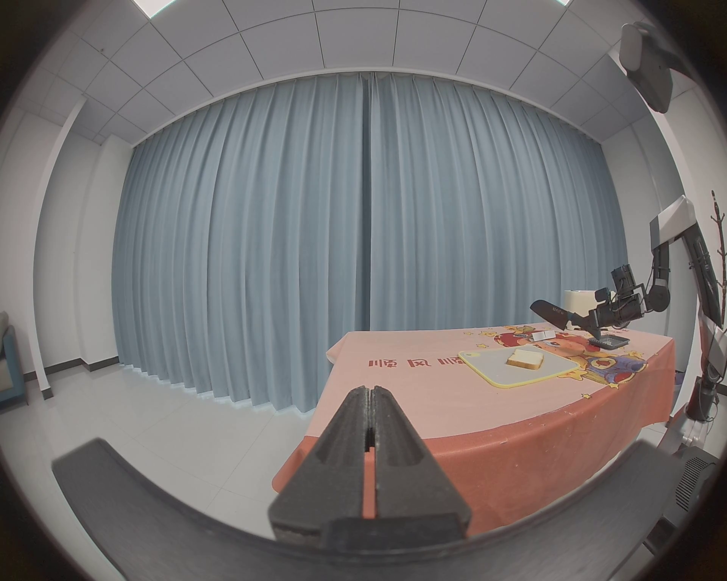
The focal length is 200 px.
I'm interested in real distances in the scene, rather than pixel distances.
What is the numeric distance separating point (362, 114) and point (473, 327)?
1774 mm

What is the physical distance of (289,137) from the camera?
48.39 inches

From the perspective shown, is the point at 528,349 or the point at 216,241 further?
the point at 216,241

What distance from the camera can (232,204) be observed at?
1.240 metres

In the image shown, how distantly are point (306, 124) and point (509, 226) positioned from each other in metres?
1.671

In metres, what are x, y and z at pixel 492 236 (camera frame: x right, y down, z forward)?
(0.919, -0.370, 1.215)

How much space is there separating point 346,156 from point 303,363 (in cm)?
144.9

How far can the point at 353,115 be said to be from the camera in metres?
1.207

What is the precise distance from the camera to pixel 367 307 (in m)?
1.276

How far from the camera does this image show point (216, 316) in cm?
125.7

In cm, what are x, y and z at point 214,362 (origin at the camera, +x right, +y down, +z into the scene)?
(-114.0, 57.1, 125.5)

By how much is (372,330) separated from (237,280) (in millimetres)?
997

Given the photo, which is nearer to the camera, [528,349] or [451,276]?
[528,349]

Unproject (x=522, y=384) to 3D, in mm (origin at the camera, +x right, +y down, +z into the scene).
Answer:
(293, 174, 278)

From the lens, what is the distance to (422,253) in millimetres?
1255

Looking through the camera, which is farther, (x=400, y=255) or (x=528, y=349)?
(x=400, y=255)

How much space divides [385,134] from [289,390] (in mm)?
1999

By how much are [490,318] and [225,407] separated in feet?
6.692

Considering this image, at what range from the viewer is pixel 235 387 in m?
1.260

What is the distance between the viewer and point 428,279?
4.066 ft

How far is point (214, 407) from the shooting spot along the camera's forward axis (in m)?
1.141
